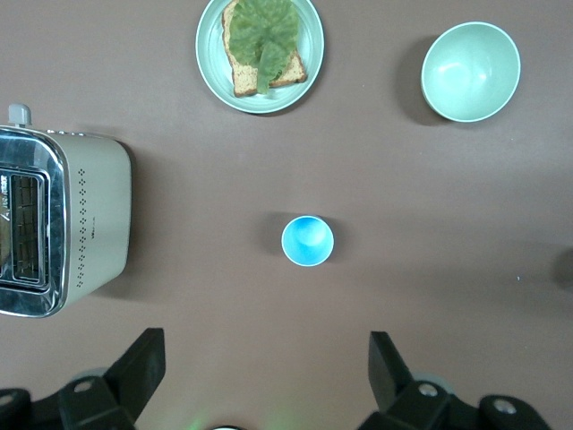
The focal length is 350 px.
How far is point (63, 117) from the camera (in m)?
0.60
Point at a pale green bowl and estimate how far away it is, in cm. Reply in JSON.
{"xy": [470, 72], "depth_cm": 52.7}
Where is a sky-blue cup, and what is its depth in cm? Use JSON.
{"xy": [307, 240], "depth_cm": 59.7}
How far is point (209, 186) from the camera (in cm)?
60.1
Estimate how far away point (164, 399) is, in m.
0.68
